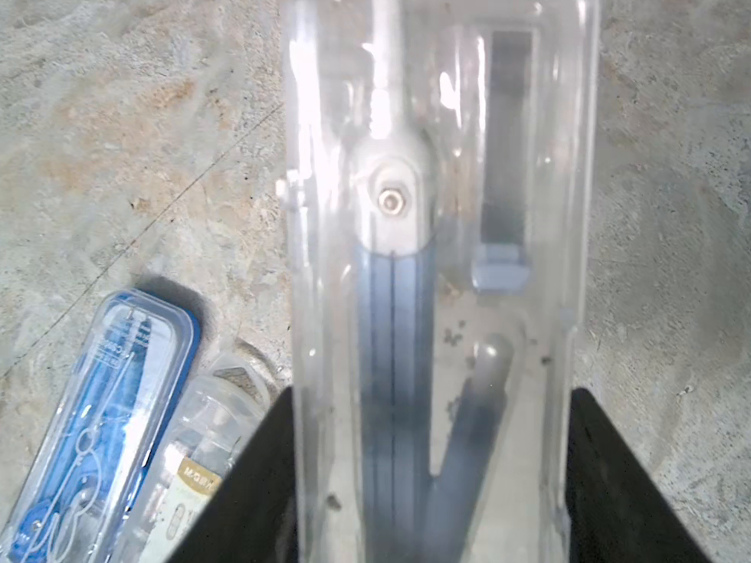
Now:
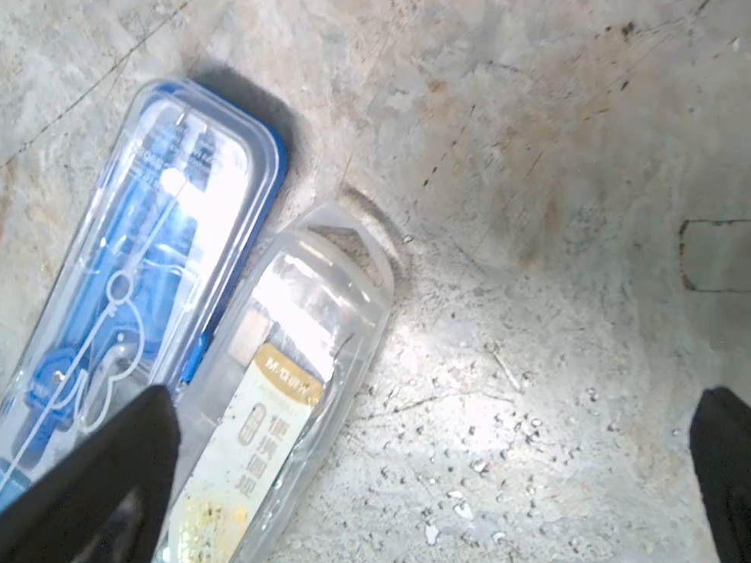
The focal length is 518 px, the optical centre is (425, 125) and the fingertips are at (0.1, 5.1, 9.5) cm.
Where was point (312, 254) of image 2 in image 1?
[218, 391]
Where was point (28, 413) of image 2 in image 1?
out of view
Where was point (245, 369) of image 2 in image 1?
[170, 484]
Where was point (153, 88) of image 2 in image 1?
[112, 298]
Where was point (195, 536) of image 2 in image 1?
out of view
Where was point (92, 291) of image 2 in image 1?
[65, 450]
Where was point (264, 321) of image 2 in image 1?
[184, 446]
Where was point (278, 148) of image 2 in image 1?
[193, 324]
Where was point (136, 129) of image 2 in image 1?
[99, 328]
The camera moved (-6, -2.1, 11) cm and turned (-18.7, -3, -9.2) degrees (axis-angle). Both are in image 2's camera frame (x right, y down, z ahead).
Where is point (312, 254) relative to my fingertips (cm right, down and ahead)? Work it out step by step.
In image 1: (218, 391)
Lens distortion: small, but non-square pixels can throw off triangulation
Depth: about 15.8 cm
Right of the camera: about -3.5 cm
Down from the camera: about 3.7 cm
Offset = (right, down, depth) - fingertips = (-3.5, 3.7, 15.8) - (0.1, 5.1, 9.5) = (-3.6, -1.4, 6.3) cm
Between the fingers? no
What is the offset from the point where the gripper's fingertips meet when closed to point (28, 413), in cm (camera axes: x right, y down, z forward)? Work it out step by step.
In image 1: out of view, so can't triangulate
Depth: about 16.7 cm
Right of the camera: about -12.9 cm
Down from the camera: about 8.7 cm
Offset = (right, down, depth) - fingertips = (-12.9, 8.7, 16.7) - (0.1, 5.1, 9.5) = (-13.0, 3.6, 7.2) cm
Between the fingers? no
